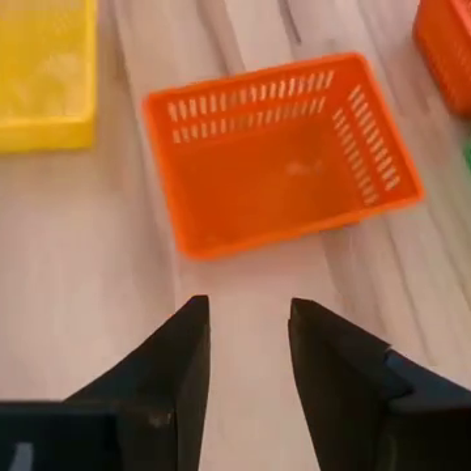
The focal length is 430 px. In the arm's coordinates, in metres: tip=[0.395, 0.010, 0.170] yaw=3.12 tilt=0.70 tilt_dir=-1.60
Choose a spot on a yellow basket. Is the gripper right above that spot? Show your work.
Yellow basket: pixel (3, 97)
Where the gripper would land: (226, 357)
Gap right in the image ≈ -0.171 m
Gap up in the image ≈ 0.189 m
Image right, in the arm's axes = (cos(yaw), sin(yaw)) = (cos(3.12), sin(3.12)) = (-1.000, 0.022)
Image up, in the arm's axes = (-sin(yaw), cos(yaw)) = (-0.022, -1.000)
Move = gap right · image right + gap up · image up = -0.171 · (-1.000, 0.022) + 0.189 · (-0.022, -1.000) = (0.167, -0.193) m
Goal = tip + move = (0.395, 0.010) + (0.167, -0.193) = (0.562, -0.183) m
Distance to move = √(0.167² + (-0.193)²) = 0.255 m
Lined up (within 0.02 m)? 0.255 ≥ 0.02, so no
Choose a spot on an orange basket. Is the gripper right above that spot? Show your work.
Orange basket: pixel (285, 162)
Where the gripper would land: (226, 357)
Gap right in the image ≈ 0.045 m
Gap up in the image ≈ 0.142 m
Image right, in the arm's axes = (cos(yaw), sin(yaw)) = (cos(3.12), sin(3.12)) = (-1.000, 0.022)
Image up, in the arm's axes = (-sin(yaw), cos(yaw)) = (-0.022, -1.000)
Move = gap right · image right + gap up · image up = 0.045 · (-1.000, 0.022) + 0.142 · (-0.022, -1.000) = (-0.048, -0.141) m
Goal = tip + move = (0.395, 0.010) + (-0.048, -0.141) = (0.347, -0.131) m
Distance to move = √((-0.048)² + (-0.141)²) = 0.149 m
Lined up (within 0.02 m)? 0.149 ≥ 0.02, so no
